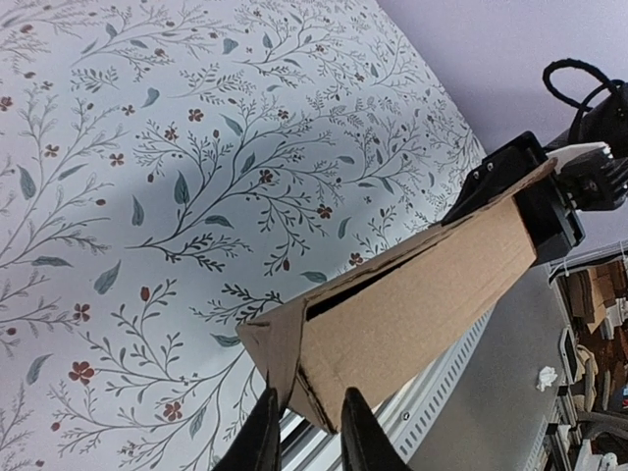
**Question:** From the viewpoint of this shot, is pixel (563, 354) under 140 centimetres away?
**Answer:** Yes.

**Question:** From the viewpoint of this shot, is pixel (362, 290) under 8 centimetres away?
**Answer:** No.

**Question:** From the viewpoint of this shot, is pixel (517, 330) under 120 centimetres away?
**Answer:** Yes.

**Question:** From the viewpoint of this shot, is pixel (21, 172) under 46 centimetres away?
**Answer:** Yes.

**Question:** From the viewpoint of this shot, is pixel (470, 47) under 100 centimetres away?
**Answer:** Yes.

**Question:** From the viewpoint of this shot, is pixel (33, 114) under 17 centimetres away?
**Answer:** No.

